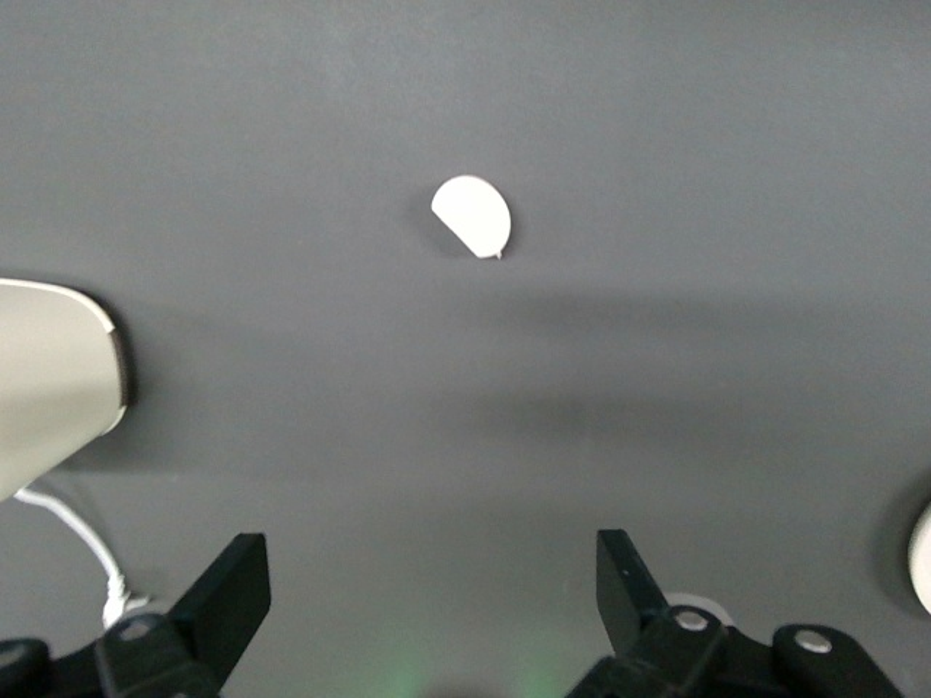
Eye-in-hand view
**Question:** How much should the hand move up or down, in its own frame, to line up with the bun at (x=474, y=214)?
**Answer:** Up 143 mm.

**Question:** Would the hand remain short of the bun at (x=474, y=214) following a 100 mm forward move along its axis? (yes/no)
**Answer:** Yes.

